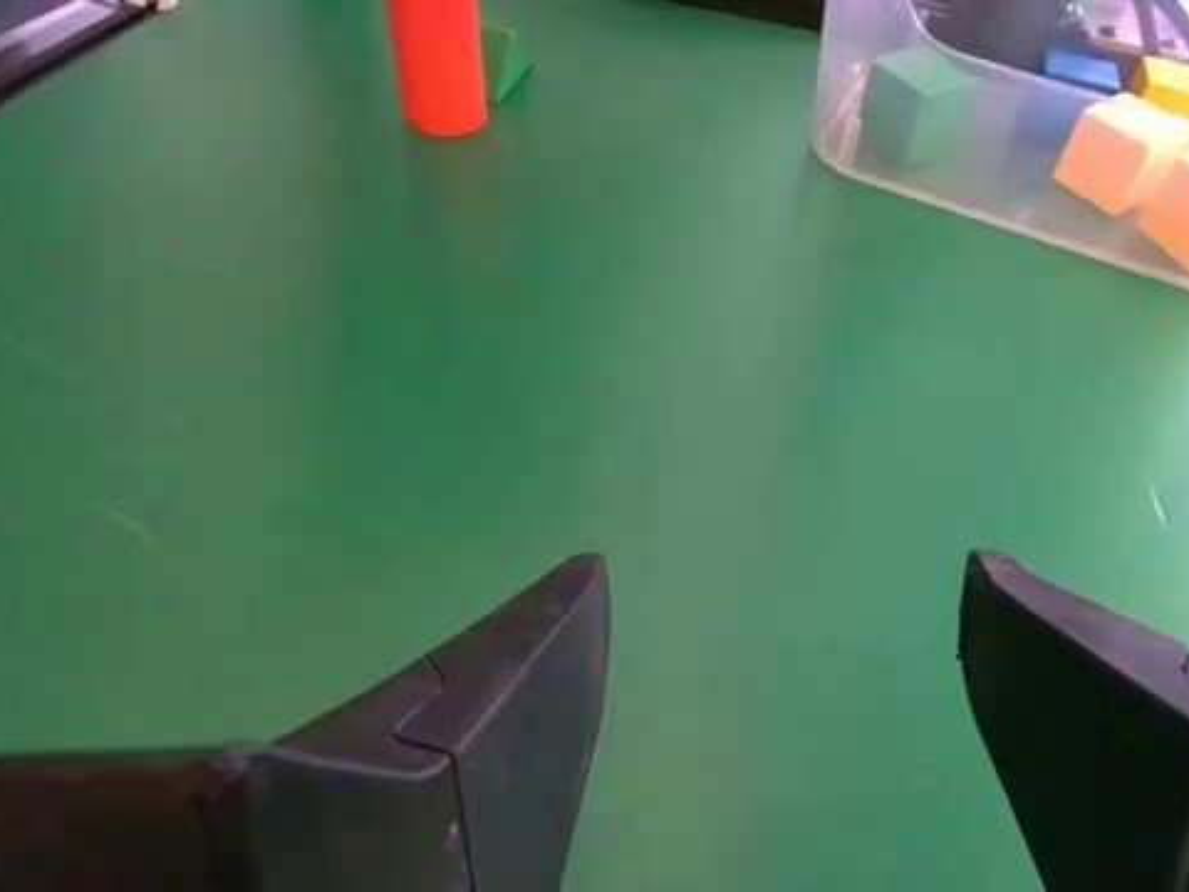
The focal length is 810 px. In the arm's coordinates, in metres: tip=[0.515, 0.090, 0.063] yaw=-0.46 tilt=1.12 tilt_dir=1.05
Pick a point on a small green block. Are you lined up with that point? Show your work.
Small green block: at (915, 90)
Spot straight below the gripper: (726, 776)
Offset right in the image ≈ 0.063 m
Offset up in the image ≈ 0.225 m
Image right, in the arm's axes = (cos(yaw), sin(yaw)) = (cos(-0.46), sin(-0.46)) = (0.896, -0.444)
Image up, in the arm's axes = (-sin(yaw), cos(yaw)) = (0.444, 0.896)
Move = offset right × image right + offset up × image up = 0.063 × (0.896, -0.444) + 0.225 × (0.444, 0.896) = (0.156, 0.174) m
Target = tip + move = (0.515, 0.090) + (0.156, 0.174) = (0.671, 0.264) m
Length of the move = √(0.156² + 0.174²) = 0.234 m
Lined up (within 0.02 m)? 0.234 ≥ 0.02, so no
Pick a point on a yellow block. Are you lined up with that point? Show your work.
Yellow block: at (1175, 85)
Spot straight below the gripper: (726, 776)
Offset right in the image ≈ 0.179 m
Offset up in the image ≈ 0.267 m
Image right, in the arm's axes = (cos(yaw), sin(yaw)) = (cos(-0.46), sin(-0.46)) = (0.896, -0.444)
Image up, in the arm's axes = (-sin(yaw), cos(yaw)) = (0.444, 0.896)
Move = offset right × image right + offset up × image up = 0.179 × (0.896, -0.444) + 0.267 × (0.444, 0.896) = (0.279, 0.160) m
Target = tip + move = (0.515, 0.090) + (0.279, 0.160) = (0.794, 0.250) m
Length of the move = √(0.279² + 0.160²) = 0.322 m
Lined up (within 0.02 m)? 0.322 ≥ 0.02, so no
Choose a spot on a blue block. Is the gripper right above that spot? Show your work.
Blue block: at (1091, 65)
Spot straight below the gripper: (726, 776)
Offset right in the image ≈ 0.157 m
Offset up in the image ≈ 0.298 m
Image right, in the arm's axes = (cos(yaw), sin(yaw)) = (cos(-0.46), sin(-0.46)) = (0.896, -0.444)
Image up, in the arm's axes = (-sin(yaw), cos(yaw)) = (0.444, 0.896)
Move = offset right × image right + offset up × image up = 0.157 × (0.896, -0.444) + 0.298 × (0.444, 0.896) = (0.273, 0.197) m
Target = tip + move = (0.515, 0.090) + (0.273, 0.197) = (0.788, 0.287) m
Length of the move = √(0.273² + 0.197²) = 0.337 m
Lined up (within 0.02 m)? 0.337 ≥ 0.02, so no
